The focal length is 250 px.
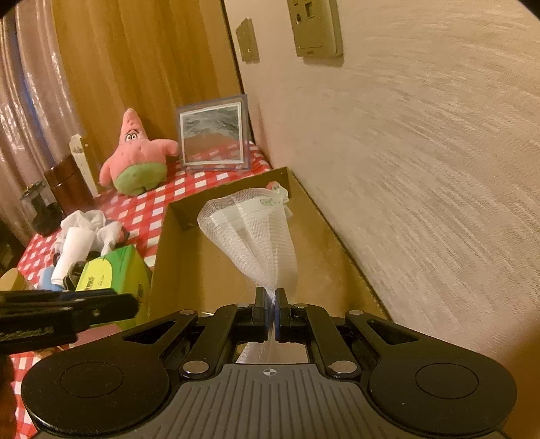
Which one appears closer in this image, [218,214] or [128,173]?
[218,214]

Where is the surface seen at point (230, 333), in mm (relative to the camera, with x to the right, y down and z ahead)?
(-14, 35, 82)

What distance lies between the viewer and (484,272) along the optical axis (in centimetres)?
8.4

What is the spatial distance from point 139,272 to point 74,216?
0.224m

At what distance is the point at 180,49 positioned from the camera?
533 mm

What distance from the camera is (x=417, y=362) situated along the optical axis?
2.25 inches

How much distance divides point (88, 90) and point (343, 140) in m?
0.757

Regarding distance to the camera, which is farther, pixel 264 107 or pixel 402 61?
pixel 264 107

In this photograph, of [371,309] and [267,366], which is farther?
[371,309]

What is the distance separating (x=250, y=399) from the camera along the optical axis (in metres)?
0.049

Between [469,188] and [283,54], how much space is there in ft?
0.862

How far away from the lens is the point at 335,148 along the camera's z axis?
8.47 inches

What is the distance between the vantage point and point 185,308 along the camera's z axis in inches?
11.99

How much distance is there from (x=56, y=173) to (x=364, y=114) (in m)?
0.754

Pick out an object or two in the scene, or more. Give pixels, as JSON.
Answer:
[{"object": "white mesh pouch", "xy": [251, 233]}]

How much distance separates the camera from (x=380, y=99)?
12.4 centimetres

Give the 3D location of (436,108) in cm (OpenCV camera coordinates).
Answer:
(7.6, -5.7, 8.5)

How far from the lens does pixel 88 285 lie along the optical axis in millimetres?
259
